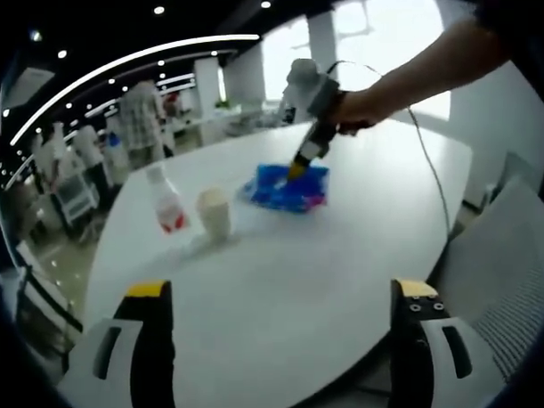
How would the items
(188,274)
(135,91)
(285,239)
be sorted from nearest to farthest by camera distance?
(188,274), (285,239), (135,91)

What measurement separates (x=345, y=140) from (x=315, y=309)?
861 mm

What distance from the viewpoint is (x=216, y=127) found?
2.942 m

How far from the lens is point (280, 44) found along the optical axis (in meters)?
2.941

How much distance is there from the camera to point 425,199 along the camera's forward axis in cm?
38.1

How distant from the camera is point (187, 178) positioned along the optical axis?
2.142 feet

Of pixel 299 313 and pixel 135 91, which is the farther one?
pixel 135 91

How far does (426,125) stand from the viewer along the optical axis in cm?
151.0

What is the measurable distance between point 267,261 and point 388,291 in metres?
0.200

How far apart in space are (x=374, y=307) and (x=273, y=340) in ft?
0.460

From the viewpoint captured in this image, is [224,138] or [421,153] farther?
[224,138]

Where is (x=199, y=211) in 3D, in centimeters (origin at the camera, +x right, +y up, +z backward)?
(-12.8, -1.3, -31.9)

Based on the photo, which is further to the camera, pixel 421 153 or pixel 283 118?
pixel 283 118

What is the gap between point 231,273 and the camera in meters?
0.286

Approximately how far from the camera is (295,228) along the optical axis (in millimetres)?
366

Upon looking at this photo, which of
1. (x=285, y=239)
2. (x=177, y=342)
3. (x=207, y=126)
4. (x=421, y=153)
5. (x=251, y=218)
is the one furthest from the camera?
(x=207, y=126)

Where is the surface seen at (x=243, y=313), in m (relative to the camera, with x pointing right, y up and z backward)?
(-0.040, -0.149, -0.226)

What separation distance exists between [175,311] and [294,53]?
406.8cm

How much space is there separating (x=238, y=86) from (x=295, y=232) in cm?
574.3

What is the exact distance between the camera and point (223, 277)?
28.1cm

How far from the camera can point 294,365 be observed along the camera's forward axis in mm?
156

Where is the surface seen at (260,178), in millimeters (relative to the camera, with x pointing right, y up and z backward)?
(-21, 46, -338)

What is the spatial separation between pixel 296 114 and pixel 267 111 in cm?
66.1
